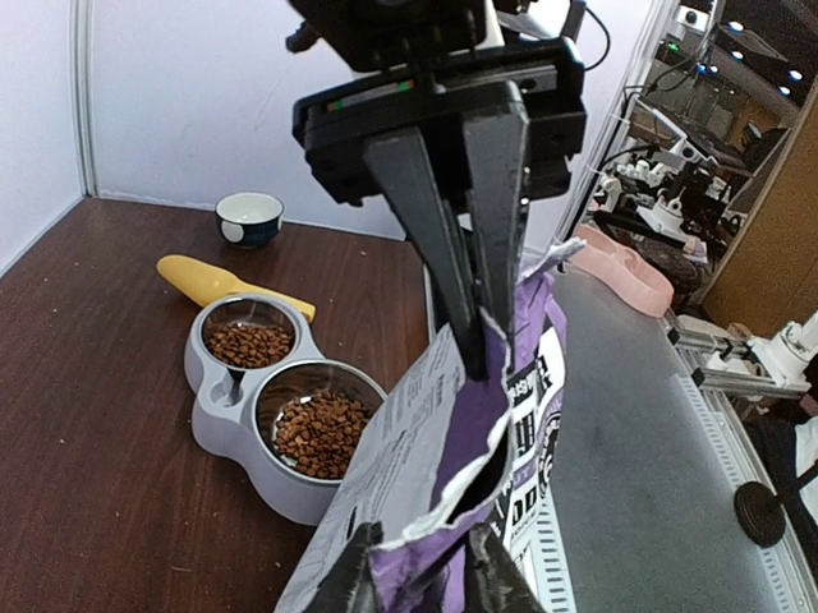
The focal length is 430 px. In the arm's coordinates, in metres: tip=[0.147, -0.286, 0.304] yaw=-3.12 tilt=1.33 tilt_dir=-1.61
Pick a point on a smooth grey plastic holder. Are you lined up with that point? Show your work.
Smooth grey plastic holder: at (239, 402)
Spot straight below the gripper: below the picture
Error right in the picture ≈ -0.128 m
Error up in the picture ≈ 0.211 m
Picture right, in the arm's axes = (cos(yaw), sin(yaw)) = (cos(-3.12), sin(-3.12)) = (-1.000, -0.022)
Picture up, in the arm's axes = (-sin(yaw), cos(yaw)) = (0.022, -1.000)
Move = error right · picture right + error up · picture up = -0.128 · (-1.000, -0.022) + 0.211 · (0.022, -1.000) = (0.133, -0.208) m
Goal = tip + move = (0.147, -0.286) + (0.133, -0.208) = (0.280, -0.494) m
Length of the move = √(0.133² + (-0.208)²) = 0.247 m
Lined up (within 0.02 m)? 0.247 ≥ 0.02, so no
